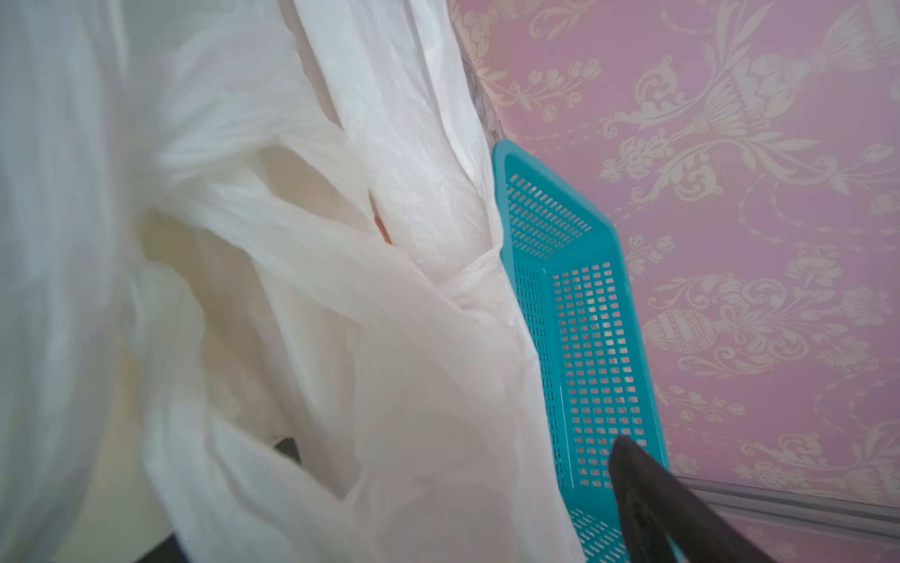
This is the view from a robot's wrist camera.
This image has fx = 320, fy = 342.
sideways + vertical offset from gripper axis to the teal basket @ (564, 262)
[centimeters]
Right by 16.4cm and down by 10.3cm

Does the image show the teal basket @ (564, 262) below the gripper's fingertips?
No

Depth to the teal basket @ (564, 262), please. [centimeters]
45.3cm

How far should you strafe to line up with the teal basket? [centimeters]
Right by 16.4cm

